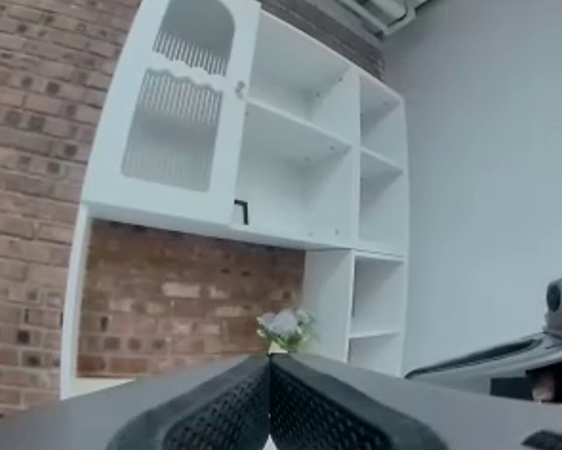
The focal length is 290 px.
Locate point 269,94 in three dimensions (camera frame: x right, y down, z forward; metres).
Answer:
(-0.039, -0.473, 0.978)

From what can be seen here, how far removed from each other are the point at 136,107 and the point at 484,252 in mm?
1258

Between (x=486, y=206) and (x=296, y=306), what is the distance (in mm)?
862

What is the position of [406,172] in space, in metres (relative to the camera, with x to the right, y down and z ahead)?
(0.474, -0.194, 1.027)

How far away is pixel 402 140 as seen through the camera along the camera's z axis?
1.040 meters

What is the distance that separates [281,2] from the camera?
45.60 inches

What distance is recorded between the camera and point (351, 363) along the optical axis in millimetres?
1073

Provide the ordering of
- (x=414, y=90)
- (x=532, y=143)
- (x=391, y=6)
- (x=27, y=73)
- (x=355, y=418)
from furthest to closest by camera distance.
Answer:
(x=414, y=90) → (x=391, y=6) → (x=532, y=143) → (x=27, y=73) → (x=355, y=418)

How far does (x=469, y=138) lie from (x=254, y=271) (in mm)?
1080

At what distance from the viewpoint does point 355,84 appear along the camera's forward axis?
35.94 inches

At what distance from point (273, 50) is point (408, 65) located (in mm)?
987

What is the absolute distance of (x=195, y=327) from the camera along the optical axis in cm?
84.5

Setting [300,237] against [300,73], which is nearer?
[300,237]

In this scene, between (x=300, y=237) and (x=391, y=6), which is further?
(x=391, y=6)

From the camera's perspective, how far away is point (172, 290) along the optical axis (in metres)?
0.814

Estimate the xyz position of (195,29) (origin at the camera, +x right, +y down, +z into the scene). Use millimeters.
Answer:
(-200, -463, 579)

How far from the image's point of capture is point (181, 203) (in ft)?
1.776

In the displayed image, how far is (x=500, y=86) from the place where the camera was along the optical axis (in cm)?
101.1

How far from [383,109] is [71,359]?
130.4cm

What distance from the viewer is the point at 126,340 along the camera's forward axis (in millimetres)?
726

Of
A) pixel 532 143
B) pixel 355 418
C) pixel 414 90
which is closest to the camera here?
pixel 355 418

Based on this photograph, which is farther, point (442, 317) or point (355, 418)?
point (442, 317)

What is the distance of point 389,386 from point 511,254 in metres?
1.194
